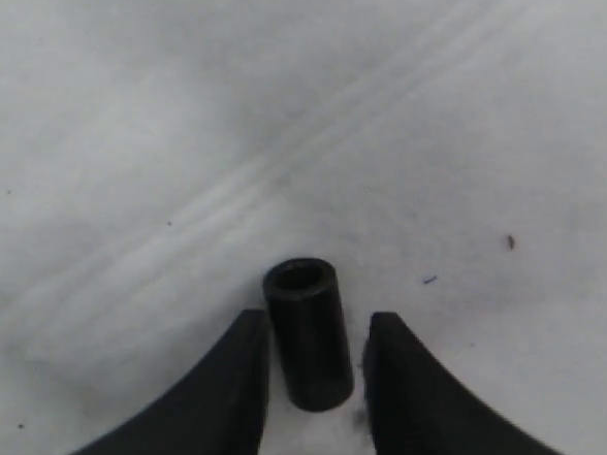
Can you tell how far the black sleeve seen at column 310, row 331 is from the camera?
1) 12.0 cm
2) 18.1 cm
3) 8.0 cm
1)
The spot at pixel column 252, row 205 — depth?
1) 24.8 cm
2) 6.2 cm
3) 12.4 cm
3)
dist the spot at pixel column 291, row 384 to the black sleeve seen at column 310, row 331?
1.7 cm.
Which is further into the scene, the spot at pixel column 191, row 110 or the spot at pixel column 458, row 355?
1) the spot at pixel column 191, row 110
2) the spot at pixel column 458, row 355
2)
Can you measure the spot at pixel column 421, row 287 to the spot at pixel column 278, row 110?
1) 6.3 cm
2) 3.5 cm
1)
Find the depth of the spot at pixel column 546, row 192.
1) 9.7 cm
2) 6.9 cm
3) 13.6 cm
3)
What's the distance to the spot at pixel column 278, row 110 from the camera position?
1) 5.8 cm
2) 11.6 cm
3) 2.9 cm
2)
